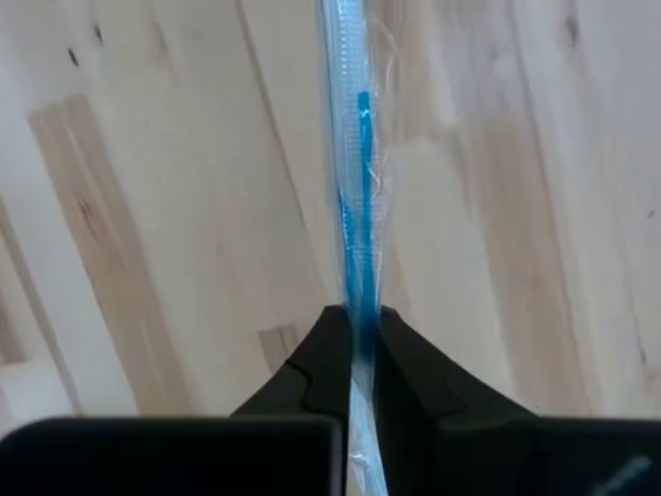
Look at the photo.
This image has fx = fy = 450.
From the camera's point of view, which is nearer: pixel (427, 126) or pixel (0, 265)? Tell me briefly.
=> Pixel (427, 126) is the nearer one.
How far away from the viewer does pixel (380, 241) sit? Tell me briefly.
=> About 23.8 centimeters from the camera.
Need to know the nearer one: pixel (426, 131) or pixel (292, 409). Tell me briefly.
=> That would be pixel (292, 409).
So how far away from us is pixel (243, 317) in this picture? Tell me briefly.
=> Estimated at 25.4 centimeters.
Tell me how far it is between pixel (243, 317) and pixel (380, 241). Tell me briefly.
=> The distance is about 8.9 centimeters.
